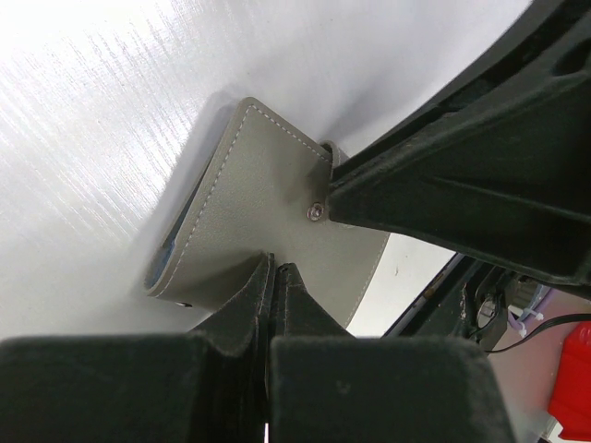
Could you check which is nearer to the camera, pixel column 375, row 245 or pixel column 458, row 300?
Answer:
pixel column 375, row 245
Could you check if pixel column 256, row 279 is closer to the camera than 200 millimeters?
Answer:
Yes.
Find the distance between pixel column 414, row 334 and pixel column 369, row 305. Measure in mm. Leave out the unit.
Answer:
73
